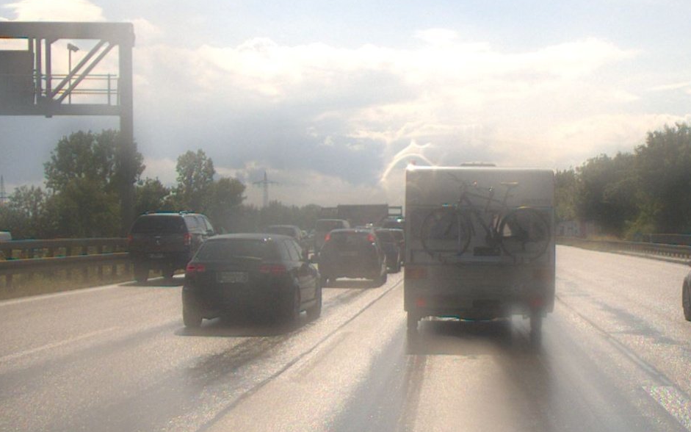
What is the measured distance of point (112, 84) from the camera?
4055cm

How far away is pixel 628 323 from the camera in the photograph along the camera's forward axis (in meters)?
19.0

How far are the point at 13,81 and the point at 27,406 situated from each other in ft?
109

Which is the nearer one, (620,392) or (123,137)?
(620,392)

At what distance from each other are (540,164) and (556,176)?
28 cm

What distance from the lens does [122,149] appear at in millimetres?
40418

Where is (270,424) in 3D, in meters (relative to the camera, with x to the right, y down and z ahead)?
(-0.58, 1.55, 9.31)

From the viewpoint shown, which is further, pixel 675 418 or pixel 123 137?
pixel 123 137

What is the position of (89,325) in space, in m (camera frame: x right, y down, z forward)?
(-3.91, 1.61, 18.54)

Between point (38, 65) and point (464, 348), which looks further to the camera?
point (38, 65)

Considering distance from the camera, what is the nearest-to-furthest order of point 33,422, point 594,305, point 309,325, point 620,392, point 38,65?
1. point 33,422
2. point 620,392
3. point 309,325
4. point 594,305
5. point 38,65

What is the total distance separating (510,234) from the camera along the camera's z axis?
16.1 meters

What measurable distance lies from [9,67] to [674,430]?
36.3m

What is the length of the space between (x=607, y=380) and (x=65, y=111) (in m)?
31.3

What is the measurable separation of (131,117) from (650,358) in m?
29.0

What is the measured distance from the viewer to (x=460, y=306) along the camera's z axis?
651 inches

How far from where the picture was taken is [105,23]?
40701mm

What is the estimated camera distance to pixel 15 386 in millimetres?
11620

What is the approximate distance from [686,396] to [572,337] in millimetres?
5721

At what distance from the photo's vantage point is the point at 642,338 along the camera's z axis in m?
16.5

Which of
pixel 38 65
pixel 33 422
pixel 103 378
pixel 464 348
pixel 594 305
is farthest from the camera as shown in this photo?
pixel 38 65

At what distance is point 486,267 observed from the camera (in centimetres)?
1636

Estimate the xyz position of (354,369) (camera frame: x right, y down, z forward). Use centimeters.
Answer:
(10, 161, 1309)
